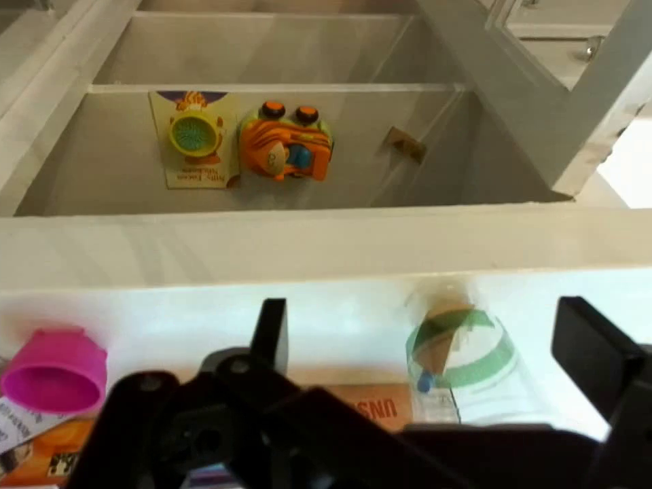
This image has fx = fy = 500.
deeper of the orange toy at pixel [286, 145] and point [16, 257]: the orange toy at pixel [286, 145]
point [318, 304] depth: 12.8 inches
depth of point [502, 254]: 13.0 inches
